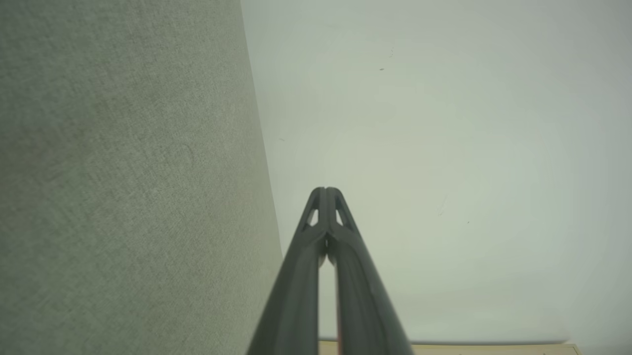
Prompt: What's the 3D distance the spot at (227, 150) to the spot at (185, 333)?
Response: 185 millimeters

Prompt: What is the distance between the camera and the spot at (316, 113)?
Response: 587 millimeters

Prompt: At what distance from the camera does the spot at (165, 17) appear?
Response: 167 millimeters

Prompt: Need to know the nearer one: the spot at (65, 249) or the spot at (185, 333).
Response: the spot at (65, 249)

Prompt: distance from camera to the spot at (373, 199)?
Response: 728 millimeters

